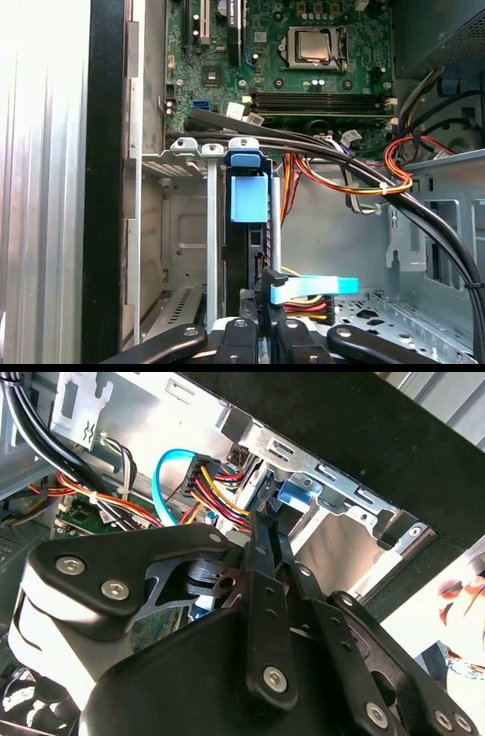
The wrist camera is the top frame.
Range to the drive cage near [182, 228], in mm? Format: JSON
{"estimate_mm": 319}
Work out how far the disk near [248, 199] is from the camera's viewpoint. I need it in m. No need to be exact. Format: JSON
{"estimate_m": 0.17}
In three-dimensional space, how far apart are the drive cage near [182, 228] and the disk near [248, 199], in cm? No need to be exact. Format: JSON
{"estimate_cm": 17}
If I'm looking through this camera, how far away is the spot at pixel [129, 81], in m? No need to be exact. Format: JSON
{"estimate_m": 0.16}
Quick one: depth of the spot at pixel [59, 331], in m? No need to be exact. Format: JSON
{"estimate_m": 0.31}
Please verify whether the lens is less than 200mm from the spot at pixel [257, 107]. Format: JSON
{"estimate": false}
